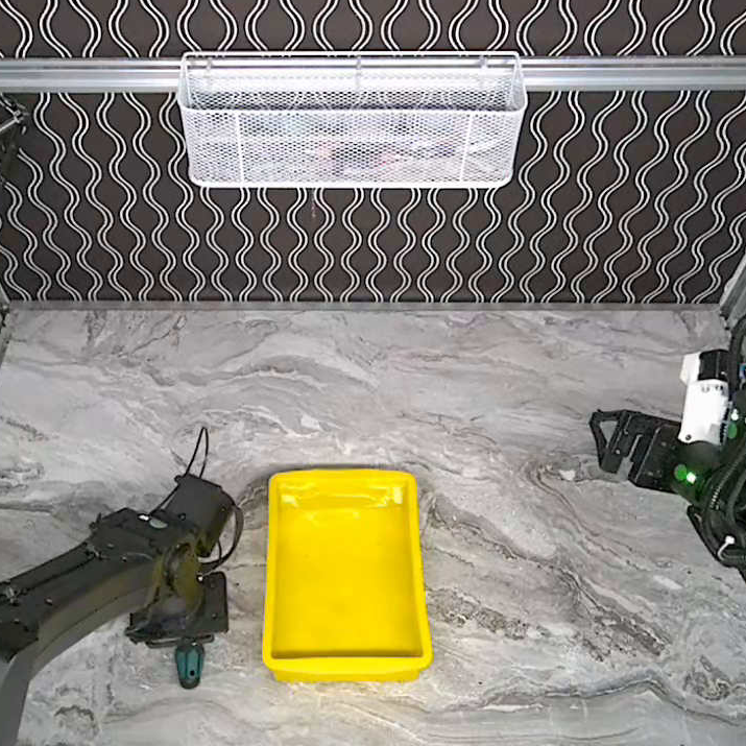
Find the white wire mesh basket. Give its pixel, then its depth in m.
(292, 121), 0.614 m
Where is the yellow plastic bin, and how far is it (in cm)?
(347, 587), 92.7 cm
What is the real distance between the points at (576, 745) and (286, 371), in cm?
61.0
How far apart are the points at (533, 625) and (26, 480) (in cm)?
67.3
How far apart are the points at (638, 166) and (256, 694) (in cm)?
85.5
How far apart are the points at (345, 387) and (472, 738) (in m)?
0.499
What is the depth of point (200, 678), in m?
0.861
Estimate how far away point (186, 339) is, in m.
1.189
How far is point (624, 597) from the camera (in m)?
0.933
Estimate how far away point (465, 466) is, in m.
1.051
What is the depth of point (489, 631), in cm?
90.7
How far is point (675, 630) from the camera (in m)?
0.907
